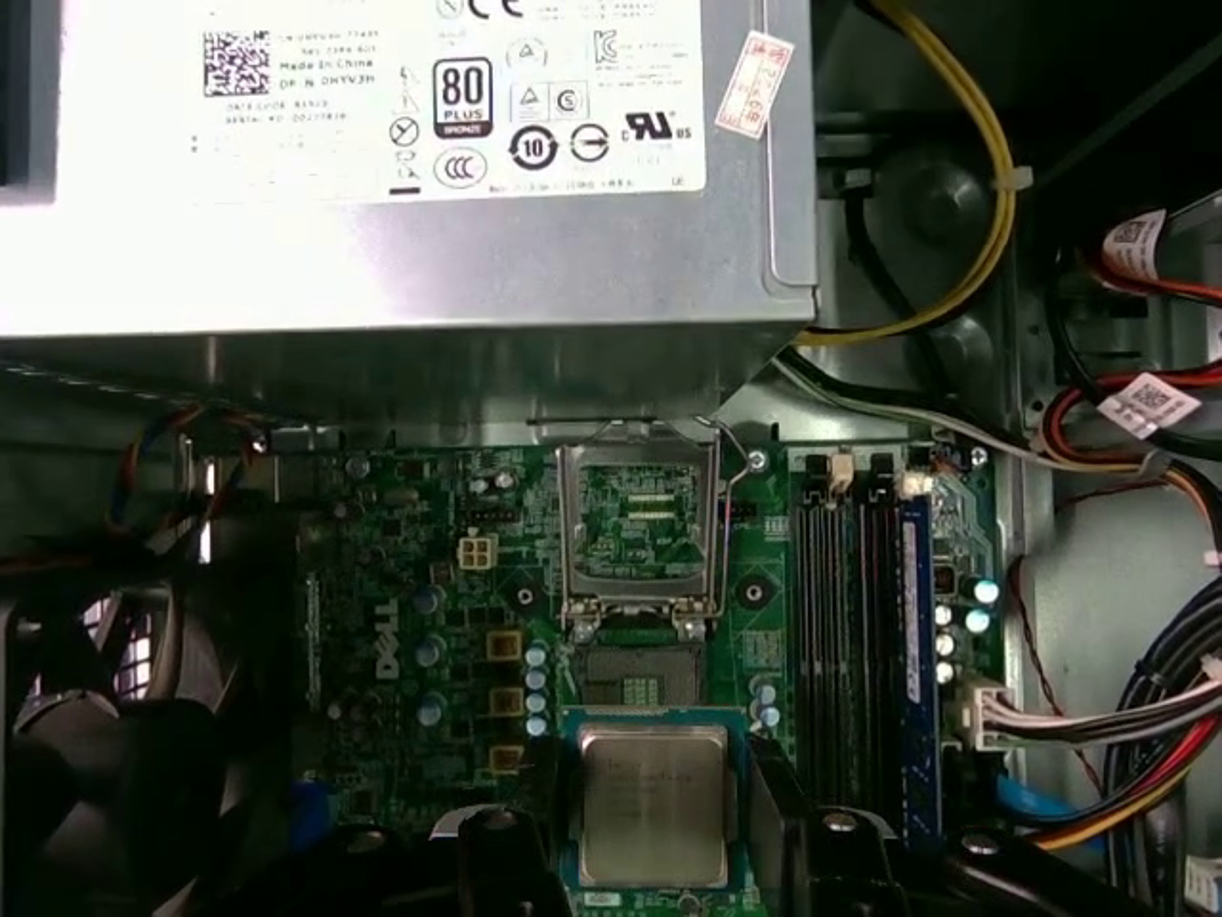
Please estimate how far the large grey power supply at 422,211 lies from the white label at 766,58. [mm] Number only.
55
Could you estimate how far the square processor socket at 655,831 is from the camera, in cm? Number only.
14.7
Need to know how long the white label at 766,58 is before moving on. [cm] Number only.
1.5
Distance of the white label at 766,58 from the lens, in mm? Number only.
109
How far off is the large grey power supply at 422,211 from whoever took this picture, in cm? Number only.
11.0
